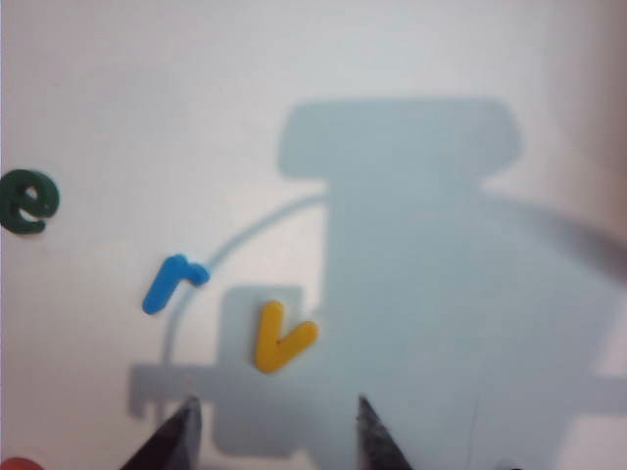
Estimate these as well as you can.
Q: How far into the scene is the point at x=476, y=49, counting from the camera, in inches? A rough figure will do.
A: The depth is 6 inches.
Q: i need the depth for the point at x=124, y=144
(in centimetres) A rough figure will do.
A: Maybe 16 centimetres.
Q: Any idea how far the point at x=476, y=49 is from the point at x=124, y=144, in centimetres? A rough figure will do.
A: Just about 13 centimetres.
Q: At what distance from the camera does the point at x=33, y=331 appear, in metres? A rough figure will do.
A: Estimated at 0.17 metres.
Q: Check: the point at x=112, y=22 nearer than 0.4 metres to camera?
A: Yep.
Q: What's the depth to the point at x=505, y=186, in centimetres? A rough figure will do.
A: Its depth is about 15 centimetres.
